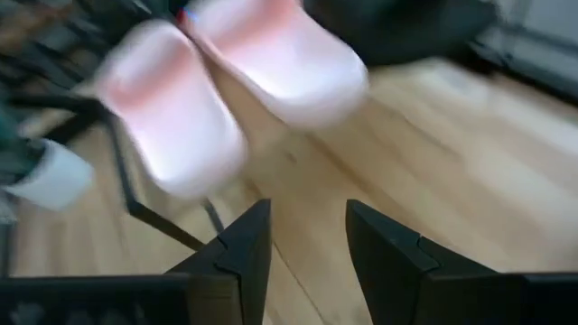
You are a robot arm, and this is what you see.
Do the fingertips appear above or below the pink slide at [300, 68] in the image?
The fingertips appear below the pink slide at [300, 68] in the image.

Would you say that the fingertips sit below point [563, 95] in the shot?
Yes.

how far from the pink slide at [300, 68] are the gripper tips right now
It measures 15.4 centimeters.

